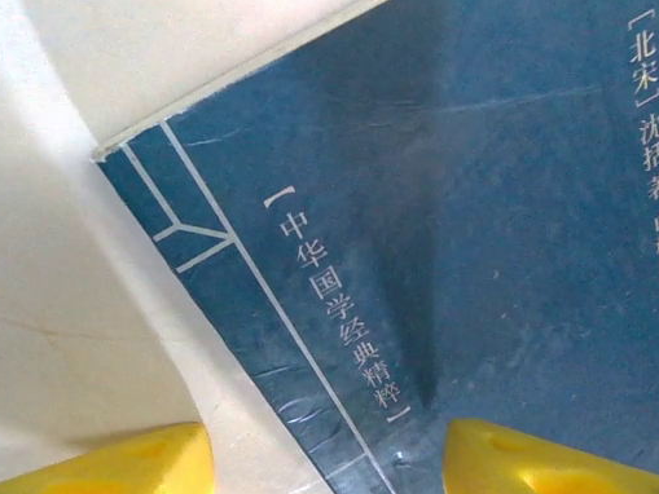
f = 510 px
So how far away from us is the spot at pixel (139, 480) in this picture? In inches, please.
About 2.7 in.
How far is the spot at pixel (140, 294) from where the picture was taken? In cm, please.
About 7.8 cm.
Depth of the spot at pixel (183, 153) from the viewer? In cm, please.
About 6.9 cm.
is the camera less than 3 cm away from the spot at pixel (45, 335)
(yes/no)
No.
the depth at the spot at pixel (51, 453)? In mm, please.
About 81 mm.
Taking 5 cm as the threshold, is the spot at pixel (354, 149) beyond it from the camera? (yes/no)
Yes.
